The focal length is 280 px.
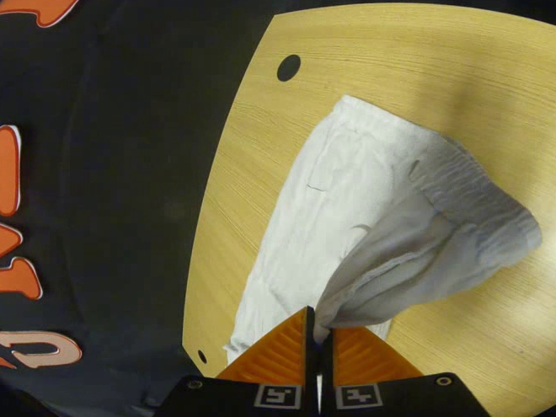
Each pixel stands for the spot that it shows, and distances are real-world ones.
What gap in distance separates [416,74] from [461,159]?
131 millimetres

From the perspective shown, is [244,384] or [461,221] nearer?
[244,384]

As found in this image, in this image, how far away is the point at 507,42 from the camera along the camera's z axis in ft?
0.492

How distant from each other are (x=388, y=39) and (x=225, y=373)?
0.405 meters

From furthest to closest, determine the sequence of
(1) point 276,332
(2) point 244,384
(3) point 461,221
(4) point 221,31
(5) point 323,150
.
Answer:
(4) point 221,31 > (5) point 323,150 > (3) point 461,221 > (1) point 276,332 > (2) point 244,384

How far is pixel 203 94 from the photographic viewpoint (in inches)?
19.32

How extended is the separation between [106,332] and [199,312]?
339mm

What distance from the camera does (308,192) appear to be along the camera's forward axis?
33.5cm

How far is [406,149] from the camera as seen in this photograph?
0.789 feet

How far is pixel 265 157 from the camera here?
0.441 m

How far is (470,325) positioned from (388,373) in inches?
7.36

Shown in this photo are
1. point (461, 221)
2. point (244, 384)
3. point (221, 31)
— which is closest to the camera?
point (244, 384)

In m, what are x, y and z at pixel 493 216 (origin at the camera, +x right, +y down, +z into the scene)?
(0.175, 0.010, 0.170)

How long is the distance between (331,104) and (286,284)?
0.941ft

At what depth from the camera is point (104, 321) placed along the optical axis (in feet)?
1.967

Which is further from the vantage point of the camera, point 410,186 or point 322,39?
point 322,39

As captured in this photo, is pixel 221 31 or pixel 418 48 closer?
pixel 418 48

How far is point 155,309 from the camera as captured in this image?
2.250 feet

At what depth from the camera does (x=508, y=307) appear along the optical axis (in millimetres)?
160

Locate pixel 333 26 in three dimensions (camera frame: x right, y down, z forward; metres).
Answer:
(0.079, -0.338, 0.340)

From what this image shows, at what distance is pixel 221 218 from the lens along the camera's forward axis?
0.548 metres

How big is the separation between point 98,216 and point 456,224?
1.949 feet

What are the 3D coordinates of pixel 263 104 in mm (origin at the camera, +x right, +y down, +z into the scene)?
(-31, -213, 459)
